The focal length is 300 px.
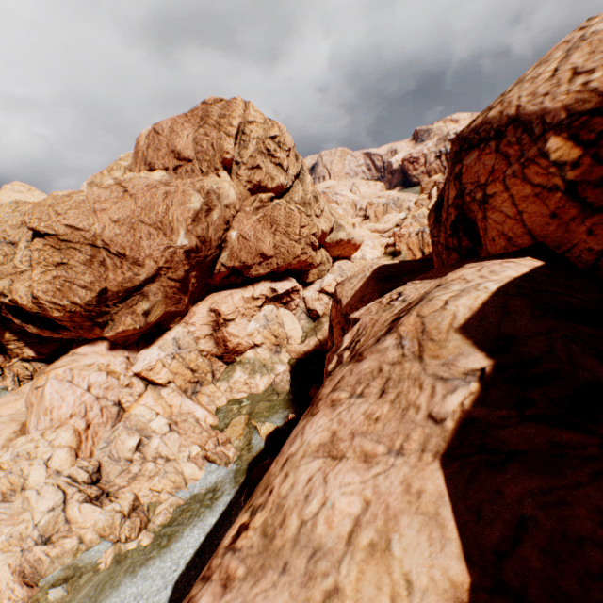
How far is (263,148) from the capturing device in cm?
3962

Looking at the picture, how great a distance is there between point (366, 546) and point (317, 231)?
40.4m

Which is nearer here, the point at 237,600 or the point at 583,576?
the point at 583,576

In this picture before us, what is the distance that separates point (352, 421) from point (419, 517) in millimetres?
2399

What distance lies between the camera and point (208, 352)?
3628 cm

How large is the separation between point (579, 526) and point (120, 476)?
102ft

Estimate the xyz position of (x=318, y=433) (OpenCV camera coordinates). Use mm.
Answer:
(397, 3017, 6871)

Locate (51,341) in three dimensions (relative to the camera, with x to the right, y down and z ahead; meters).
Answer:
(-46.46, 7.44, 56.00)

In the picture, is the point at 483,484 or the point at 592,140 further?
the point at 592,140

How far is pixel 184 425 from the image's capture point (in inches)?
1151

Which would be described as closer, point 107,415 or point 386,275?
point 386,275

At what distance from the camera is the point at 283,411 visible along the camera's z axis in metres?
31.1

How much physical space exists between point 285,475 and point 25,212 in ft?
108

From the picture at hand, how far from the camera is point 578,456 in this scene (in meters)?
3.77

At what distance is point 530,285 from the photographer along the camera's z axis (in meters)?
7.00

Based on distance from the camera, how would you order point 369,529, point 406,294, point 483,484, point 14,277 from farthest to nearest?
1. point 14,277
2. point 406,294
3. point 369,529
4. point 483,484

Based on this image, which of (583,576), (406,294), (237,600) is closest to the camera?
(583,576)

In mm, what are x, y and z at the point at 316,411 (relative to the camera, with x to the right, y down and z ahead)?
(375, 2819, 7742)

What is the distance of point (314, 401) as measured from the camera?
28.1ft

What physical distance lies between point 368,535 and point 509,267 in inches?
284

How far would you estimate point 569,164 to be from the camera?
8.15m

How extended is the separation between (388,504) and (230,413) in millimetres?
31999

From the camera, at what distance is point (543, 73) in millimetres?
9641
